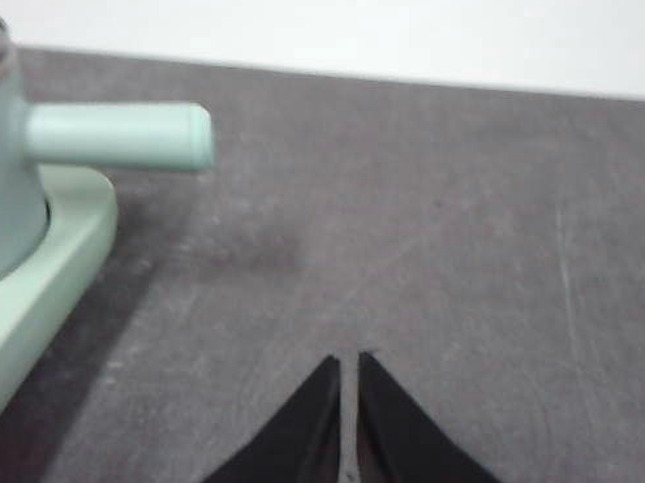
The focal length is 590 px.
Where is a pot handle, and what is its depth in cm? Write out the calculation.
Location: (167, 137)
Opposite edges: (24, 137), (211, 137)
Size in the image = 211 - 24 = 187 px
Real size ≈ 7.9 cm
Distance from the camera = focal length * real size / size in the image = 590 * 7.9 / 187 = 24.9 cm
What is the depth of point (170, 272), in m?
0.366
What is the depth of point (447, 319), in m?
0.348
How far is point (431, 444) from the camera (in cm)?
8.4
